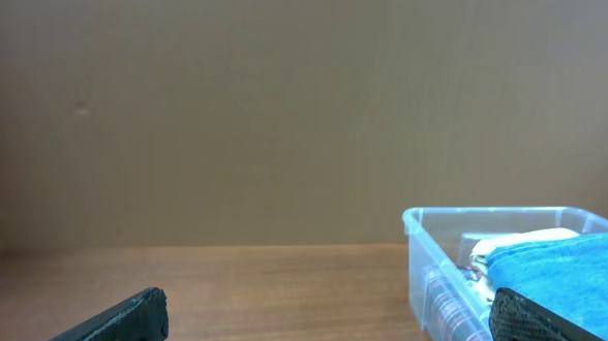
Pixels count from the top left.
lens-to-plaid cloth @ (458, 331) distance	33.6 centimetres
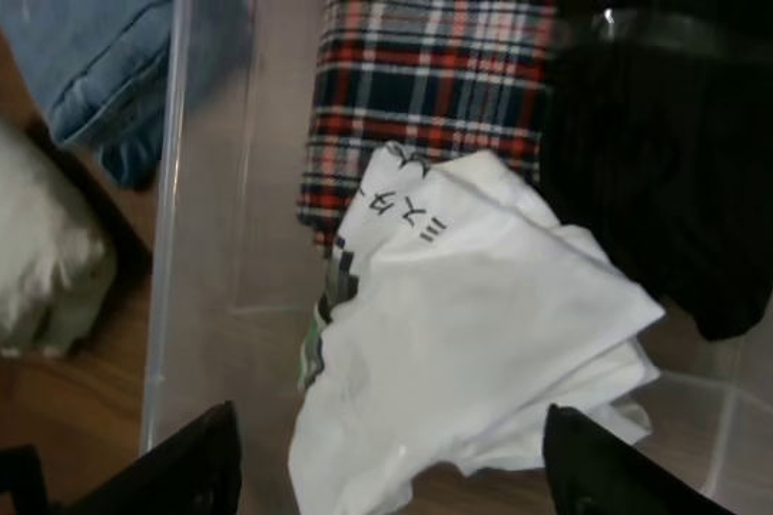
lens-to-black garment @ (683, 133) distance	17.4 centimetres
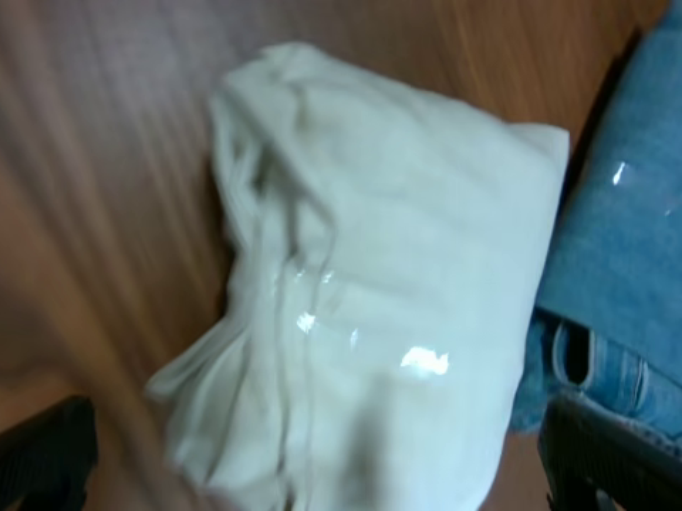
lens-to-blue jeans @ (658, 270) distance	25.3 centimetres
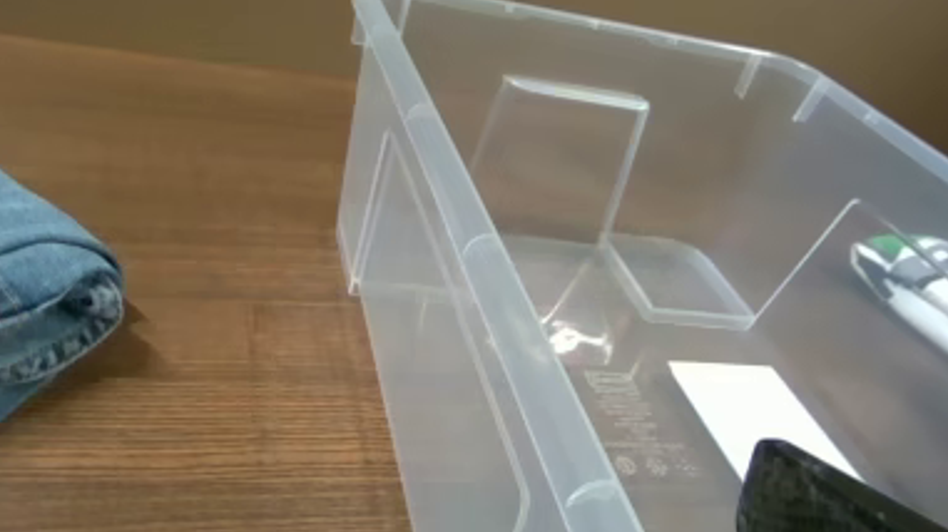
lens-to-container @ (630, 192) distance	49.8 centimetres
